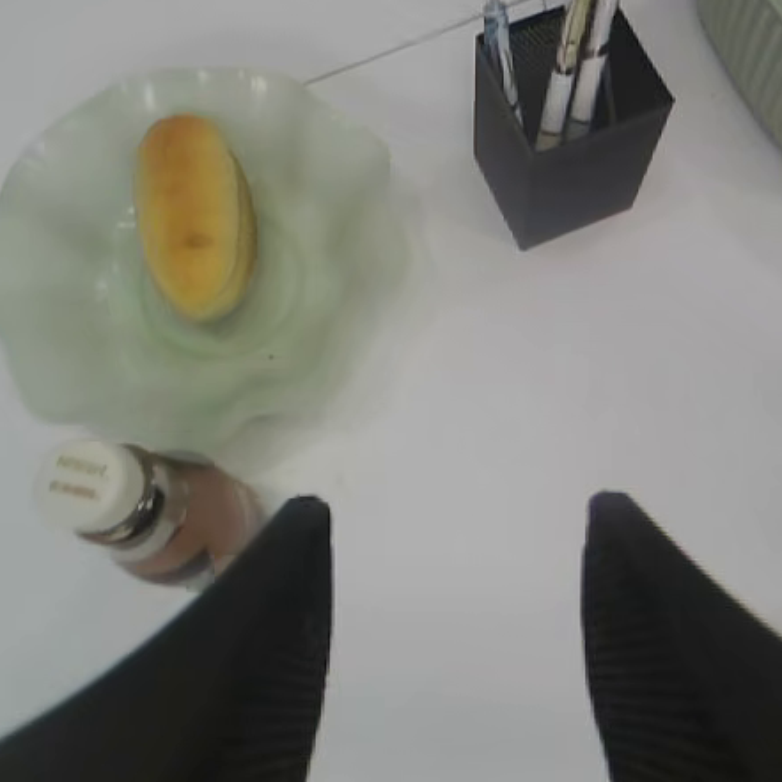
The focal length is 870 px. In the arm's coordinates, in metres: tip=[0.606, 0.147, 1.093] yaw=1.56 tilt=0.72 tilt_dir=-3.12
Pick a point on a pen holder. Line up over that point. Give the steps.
Pen holder: pixel (577, 183)
Spot straight below the gripper: (464, 622)
Error right in the image ≈ 0.057 m
Error up in the image ≈ 0.210 m
Image right, in the arm's axes = (cos(yaw), sin(yaw)) = (cos(1.56), sin(1.56)) = (0.011, 1.000)
Image up, in the arm's axes = (-sin(yaw), cos(yaw)) = (-1.000, 0.011)
Move = error right × image right + error up × image up = 0.057 × (0.011, 1.000) + 0.210 × (-1.000, 0.011) = (-0.209, 0.059) m
Goal = tip + move = (0.606, 0.147) + (-0.209, 0.059) = (0.397, 0.206) m
Distance to move = √((-0.209)² + 0.059²) = 0.217 m
Lined up to begin with (within 0.02 m)? 0.217 ≥ 0.02, so no
